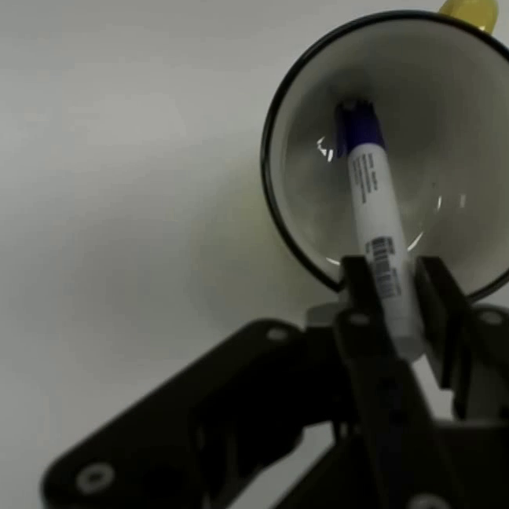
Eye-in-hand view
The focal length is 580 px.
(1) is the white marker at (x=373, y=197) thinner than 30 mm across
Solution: Yes.
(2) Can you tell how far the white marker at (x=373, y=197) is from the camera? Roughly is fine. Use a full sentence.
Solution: Measured from the camera, the white marker at (x=373, y=197) is 188 mm away.
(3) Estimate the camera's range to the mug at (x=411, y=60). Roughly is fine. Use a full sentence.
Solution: The picture puts the mug at (x=411, y=60) at a depth of 202 mm.
